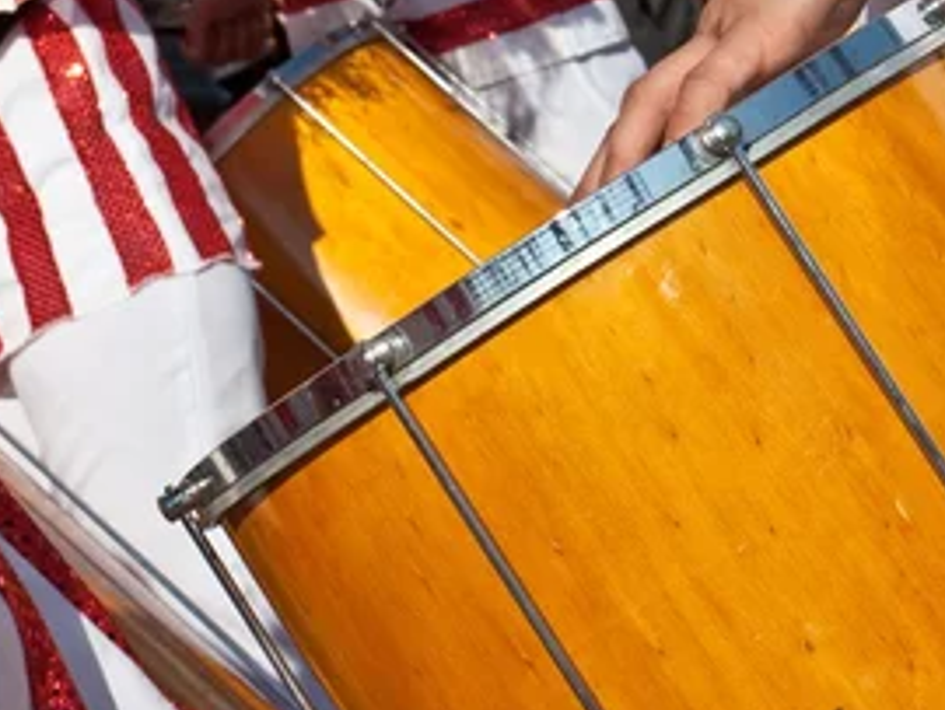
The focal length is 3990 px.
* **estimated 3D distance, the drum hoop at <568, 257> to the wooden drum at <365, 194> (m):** 1.07
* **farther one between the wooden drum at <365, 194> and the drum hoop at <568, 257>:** wooden drum
